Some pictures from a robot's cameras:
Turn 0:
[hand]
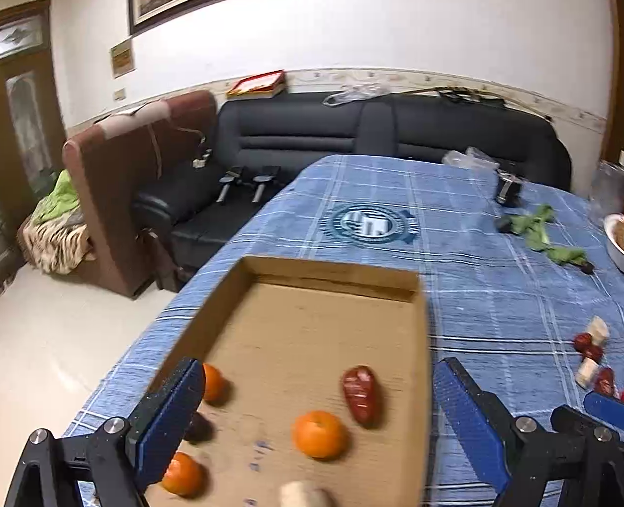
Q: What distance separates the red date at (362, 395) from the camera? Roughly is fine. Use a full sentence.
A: From the lens, the red date at (362, 395) is about 202 mm away.
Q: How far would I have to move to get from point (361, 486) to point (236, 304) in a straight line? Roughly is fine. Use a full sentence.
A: The distance from point (361, 486) to point (236, 304) is 226 mm.
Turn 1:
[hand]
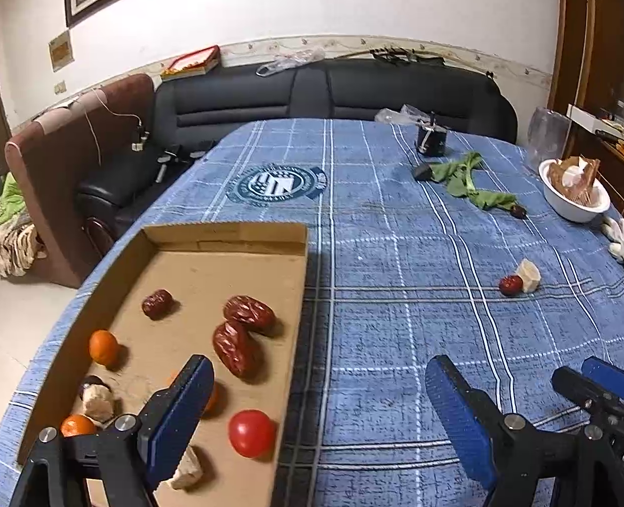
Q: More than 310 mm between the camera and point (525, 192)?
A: Yes.
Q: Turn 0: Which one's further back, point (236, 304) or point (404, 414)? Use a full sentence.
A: In terms of distance to the camera, between point (236, 304) and point (404, 414) the larger belongs to point (236, 304).
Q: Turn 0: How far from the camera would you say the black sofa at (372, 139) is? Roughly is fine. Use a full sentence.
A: By my estimate, the black sofa at (372, 139) is 1296 mm from the camera.
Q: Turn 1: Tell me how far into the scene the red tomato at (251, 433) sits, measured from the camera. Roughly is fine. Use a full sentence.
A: From the lens, the red tomato at (251, 433) is about 157 mm away.
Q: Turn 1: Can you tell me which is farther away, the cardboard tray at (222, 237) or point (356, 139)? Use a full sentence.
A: Comparing point (356, 139) and the cardboard tray at (222, 237), the more distant object is point (356, 139).
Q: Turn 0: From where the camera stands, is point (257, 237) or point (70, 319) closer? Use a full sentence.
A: The nearer to the camera, of point (257, 237) and point (70, 319), is point (257, 237).
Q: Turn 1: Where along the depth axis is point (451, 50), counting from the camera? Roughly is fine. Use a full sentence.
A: The scene depth at point (451, 50) is 1162 mm.
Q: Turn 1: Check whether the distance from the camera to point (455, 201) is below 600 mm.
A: Yes.
